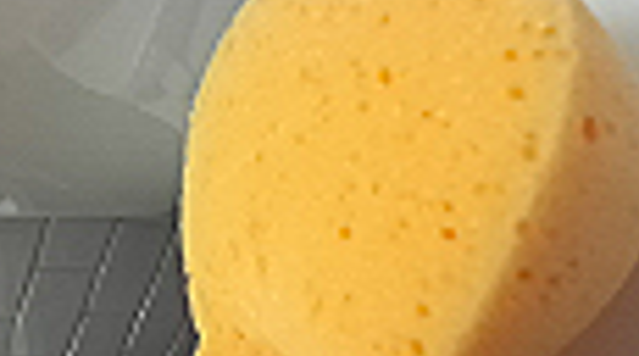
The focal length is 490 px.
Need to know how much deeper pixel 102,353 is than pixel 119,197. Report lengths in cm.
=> 30.3
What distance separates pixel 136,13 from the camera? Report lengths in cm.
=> 30.4
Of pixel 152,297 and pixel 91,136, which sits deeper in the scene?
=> pixel 152,297
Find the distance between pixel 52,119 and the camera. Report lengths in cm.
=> 30.7
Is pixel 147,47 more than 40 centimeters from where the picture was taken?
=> Nope
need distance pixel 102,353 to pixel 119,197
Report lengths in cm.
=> 41.8
